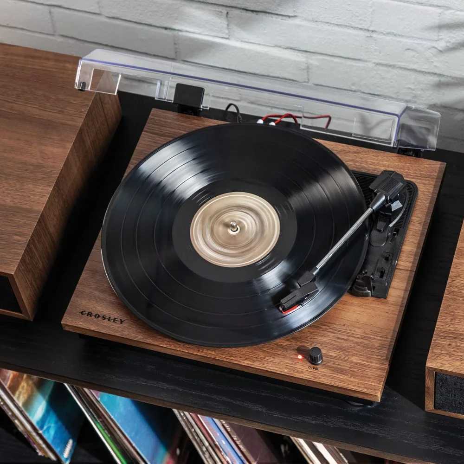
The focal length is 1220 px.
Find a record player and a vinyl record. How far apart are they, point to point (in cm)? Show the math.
Record player: at (260, 226), depth ≈ 138.0 cm
Vinyl record: at (231, 233), depth ≈ 138.1 cm
Offset in the image plane ≈ 3.3 cm
Depth offset = 138.1 - 138.0 = 0.1 cm
Distance = √(offset in the image plane² + depth offset²) = √(3.3² + 0.1²) = 3.3 cm
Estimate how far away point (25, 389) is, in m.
1.561
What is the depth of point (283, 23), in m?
1.632
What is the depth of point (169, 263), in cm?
135.6
